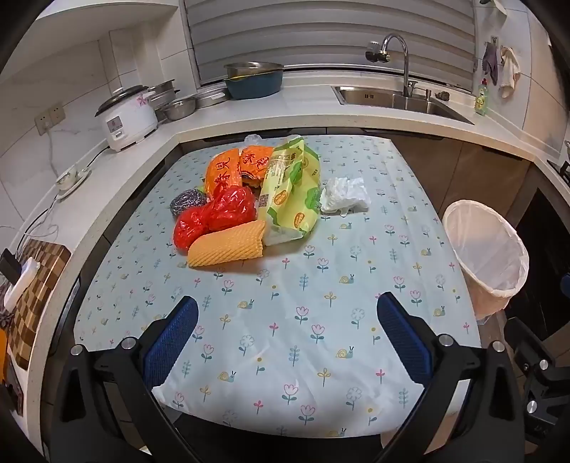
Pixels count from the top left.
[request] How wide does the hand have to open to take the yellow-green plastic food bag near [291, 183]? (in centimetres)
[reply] 9.1 cm
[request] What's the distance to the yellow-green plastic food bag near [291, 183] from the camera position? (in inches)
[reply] 11.4 in
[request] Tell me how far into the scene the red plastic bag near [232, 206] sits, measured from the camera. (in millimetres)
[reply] 324 mm
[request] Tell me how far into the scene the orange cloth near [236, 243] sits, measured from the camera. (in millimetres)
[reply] 285 mm
